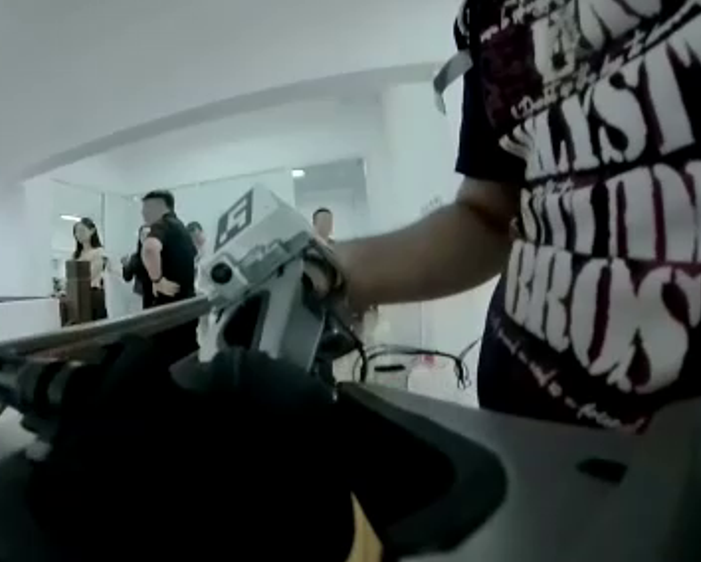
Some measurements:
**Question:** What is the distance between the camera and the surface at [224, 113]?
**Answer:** roughly 164 centimeters

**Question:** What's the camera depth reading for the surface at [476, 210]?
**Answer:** roughly 33 centimeters

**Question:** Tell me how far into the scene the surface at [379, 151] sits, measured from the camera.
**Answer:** roughly 353 centimeters

